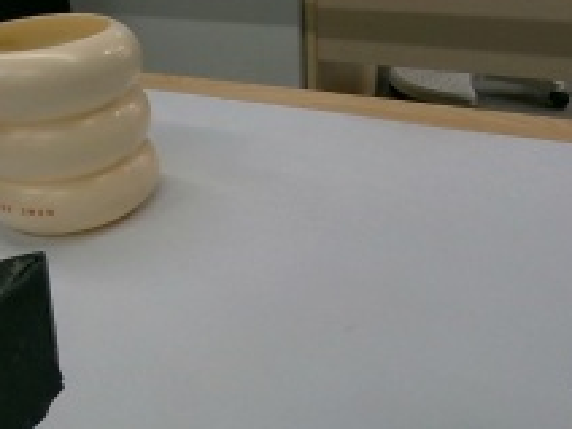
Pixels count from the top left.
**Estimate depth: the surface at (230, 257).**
29.4 centimeters

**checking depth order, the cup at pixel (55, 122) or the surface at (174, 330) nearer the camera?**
the surface at (174, 330)

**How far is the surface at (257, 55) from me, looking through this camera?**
158.6 centimeters

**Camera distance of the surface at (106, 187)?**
31.0 centimeters

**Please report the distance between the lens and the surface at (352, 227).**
31.3 centimeters

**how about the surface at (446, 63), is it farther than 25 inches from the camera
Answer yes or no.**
yes

